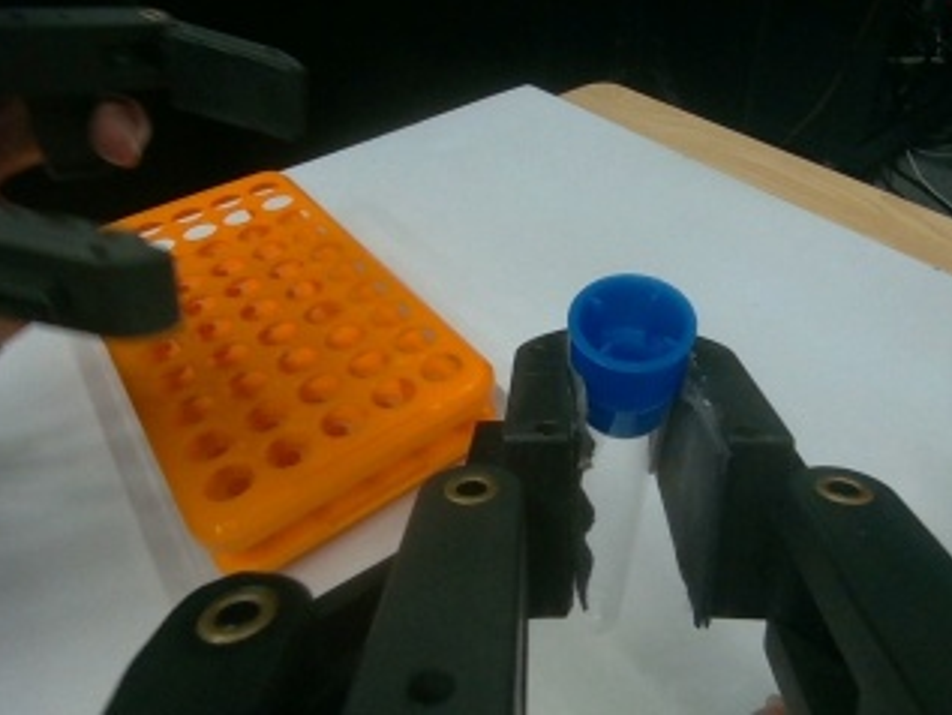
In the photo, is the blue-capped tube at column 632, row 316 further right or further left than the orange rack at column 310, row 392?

right

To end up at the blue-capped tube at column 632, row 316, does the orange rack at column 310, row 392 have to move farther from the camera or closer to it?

closer

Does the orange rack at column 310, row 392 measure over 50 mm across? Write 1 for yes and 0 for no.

1

